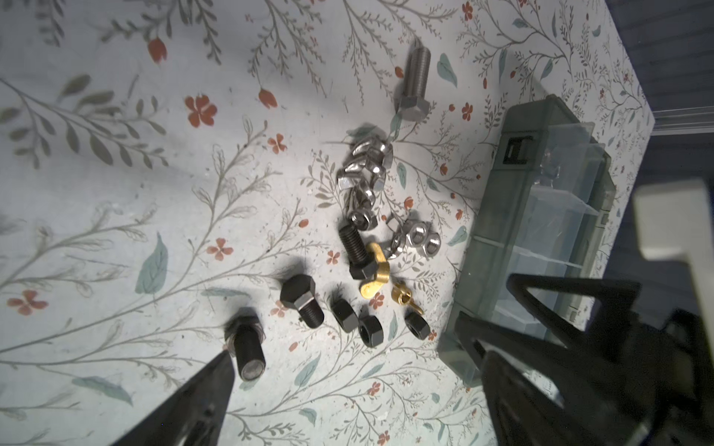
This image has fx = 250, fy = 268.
In image terms, the vertical direction the lone silver bolt at pixel x=415, y=84 must move to reach the black bolt at pixel x=247, y=348 is down.
Increasing the gripper's distance from the black bolt at pixel x=247, y=348 requires a lateral move to the right.
Compared with the black bolt at pixel x=247, y=348, the lone silver bolt at pixel x=415, y=84 sits to the right in the photo.
